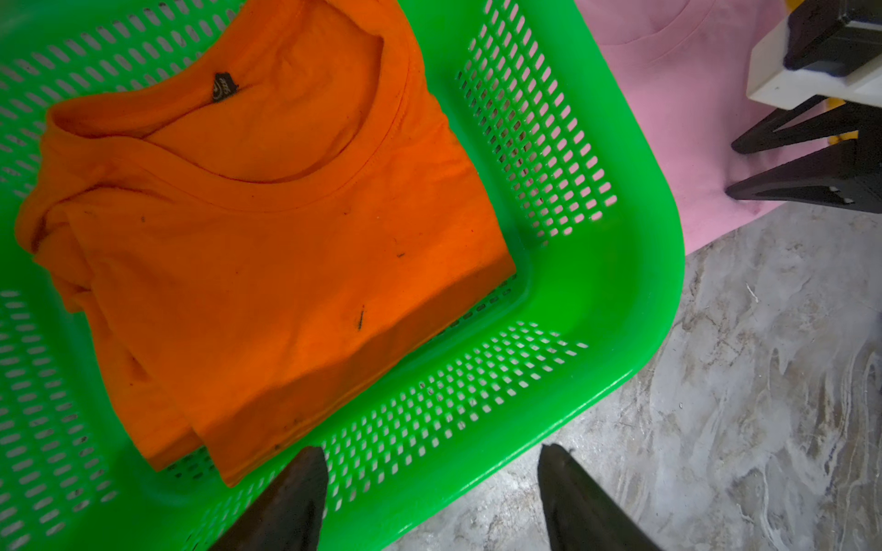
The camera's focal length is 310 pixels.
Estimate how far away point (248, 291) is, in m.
0.191
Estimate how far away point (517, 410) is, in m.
0.146
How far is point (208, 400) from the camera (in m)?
0.185
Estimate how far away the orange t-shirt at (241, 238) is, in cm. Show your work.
Real size ≈ 23.9 cm
Edge pixels: (90, 326), (447, 120)
Size in the image = sqrt((447 - 90)^2 + (326 - 120)^2) = 412 px
Distance from the camera = focal length * real size / size in the image = 310 * 23.9 / 412 = 18.0 cm
